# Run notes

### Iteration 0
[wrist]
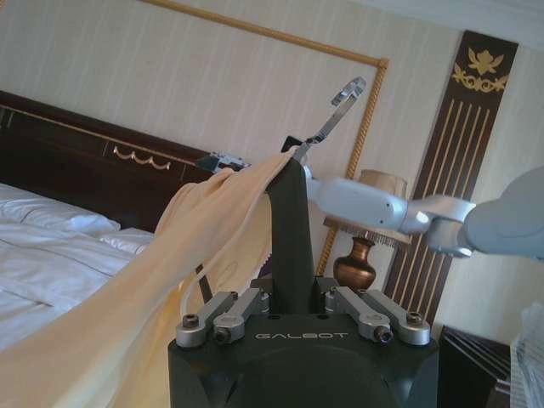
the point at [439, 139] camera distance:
1.9 m
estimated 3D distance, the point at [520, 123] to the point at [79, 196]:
2.6 m
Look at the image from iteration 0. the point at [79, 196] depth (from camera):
1.9 m

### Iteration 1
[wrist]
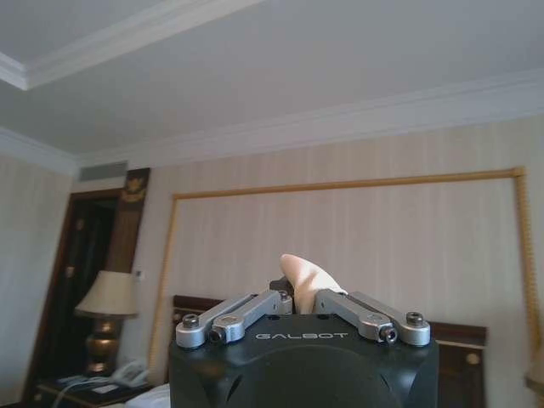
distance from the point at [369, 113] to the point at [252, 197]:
1.0 m
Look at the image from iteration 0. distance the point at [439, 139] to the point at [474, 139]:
0.2 m
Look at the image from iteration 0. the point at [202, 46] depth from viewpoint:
2.0 m

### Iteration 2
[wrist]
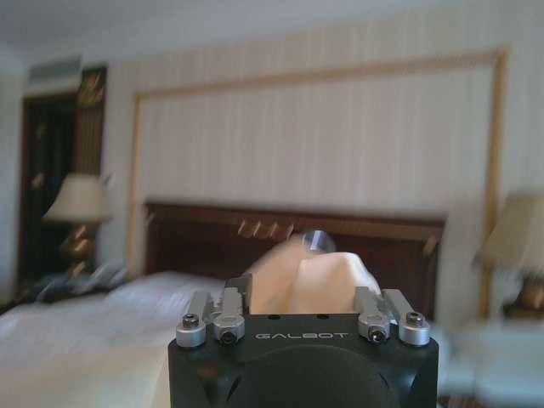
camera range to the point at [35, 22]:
2.6 m
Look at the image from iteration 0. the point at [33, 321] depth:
0.7 m
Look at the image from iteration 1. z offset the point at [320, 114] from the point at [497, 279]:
0.7 m

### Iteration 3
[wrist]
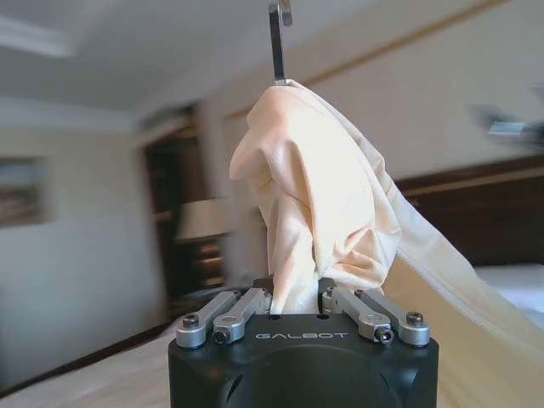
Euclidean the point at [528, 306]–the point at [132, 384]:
1.4 m
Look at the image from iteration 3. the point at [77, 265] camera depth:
3.1 m
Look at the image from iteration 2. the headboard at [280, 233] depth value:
2.0 m
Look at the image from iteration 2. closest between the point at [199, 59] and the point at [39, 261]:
The point at [199, 59]
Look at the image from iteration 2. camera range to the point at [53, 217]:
2.3 m
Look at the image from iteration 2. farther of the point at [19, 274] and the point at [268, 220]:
The point at [19, 274]
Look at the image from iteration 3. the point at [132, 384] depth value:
1.1 m
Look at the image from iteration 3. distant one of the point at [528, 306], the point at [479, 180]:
The point at [479, 180]
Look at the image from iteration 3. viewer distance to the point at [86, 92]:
3.2 m
